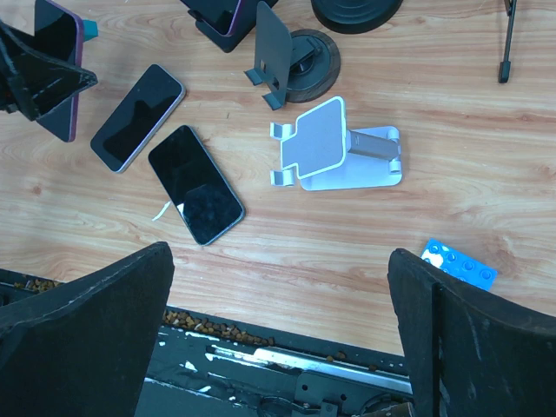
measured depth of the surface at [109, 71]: 53.6 centimetres
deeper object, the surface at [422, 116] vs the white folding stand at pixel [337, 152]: the surface at [422, 116]
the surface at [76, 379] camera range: 8.7 centimetres
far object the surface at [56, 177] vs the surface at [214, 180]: the surface at [56, 177]
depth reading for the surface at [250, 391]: 40.4 centimetres
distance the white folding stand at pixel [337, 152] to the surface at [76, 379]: 27.0 centimetres
